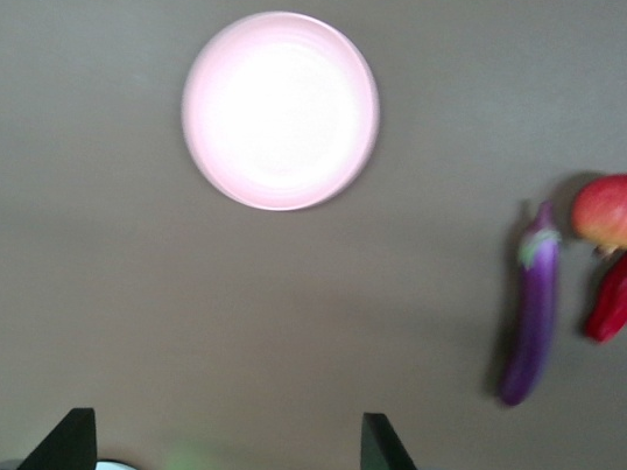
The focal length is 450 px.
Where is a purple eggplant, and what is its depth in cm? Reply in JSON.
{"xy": [537, 251], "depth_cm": 48.0}
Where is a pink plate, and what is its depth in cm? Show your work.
Pixel: (281, 107)
Endpoints: (280, 12), (280, 209)
Size in pixels = 209 - 12 = 197 px
Real size ≈ 19.7 cm
Distance = focal length × real size / size in pixels = 450 × 19.7 / 197 = 45.0 cm
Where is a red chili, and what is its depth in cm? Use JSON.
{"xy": [607, 320], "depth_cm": 50.5}
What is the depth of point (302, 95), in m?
0.475
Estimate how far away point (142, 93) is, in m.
0.505
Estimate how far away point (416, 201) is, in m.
0.510
